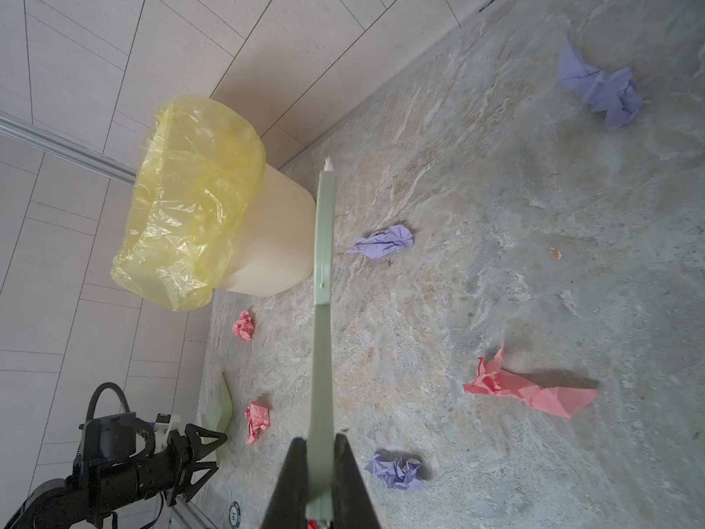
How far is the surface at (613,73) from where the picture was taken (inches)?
12.0 in
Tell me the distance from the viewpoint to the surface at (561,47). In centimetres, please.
34.6 cm
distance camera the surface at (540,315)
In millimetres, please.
289 mm
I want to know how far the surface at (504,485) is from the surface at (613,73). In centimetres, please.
34.7 cm
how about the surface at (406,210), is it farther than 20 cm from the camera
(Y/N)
Y
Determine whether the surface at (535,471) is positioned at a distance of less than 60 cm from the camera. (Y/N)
Y
